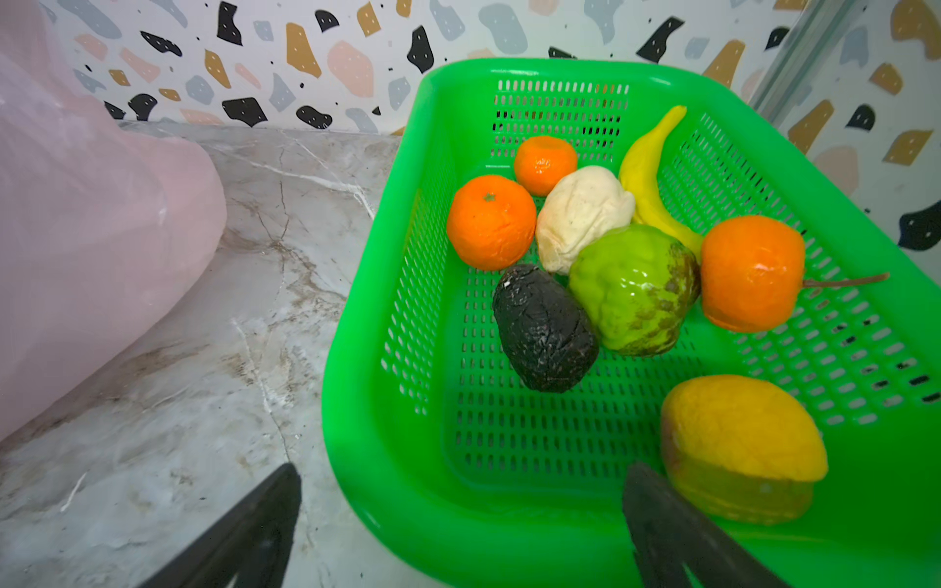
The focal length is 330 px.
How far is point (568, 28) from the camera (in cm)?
36.6
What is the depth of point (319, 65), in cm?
41.4
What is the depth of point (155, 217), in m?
0.208
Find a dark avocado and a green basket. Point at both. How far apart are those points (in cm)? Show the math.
Dark avocado: at (542, 328), depth ≈ 18.1 cm
Green basket: at (357, 408), depth ≈ 11.8 cm
Gap across the image ≈ 8.4 cm
Depth gap = 18.1 - 11.8 = 6.3 cm
Distance = √(gap across the image² + depth gap²) = √(8.4² + 6.3²) = 10.5 cm
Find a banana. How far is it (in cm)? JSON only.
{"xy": [644, 173], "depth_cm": 31.1}
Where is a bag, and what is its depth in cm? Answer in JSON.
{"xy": [76, 229], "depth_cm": 17.3}
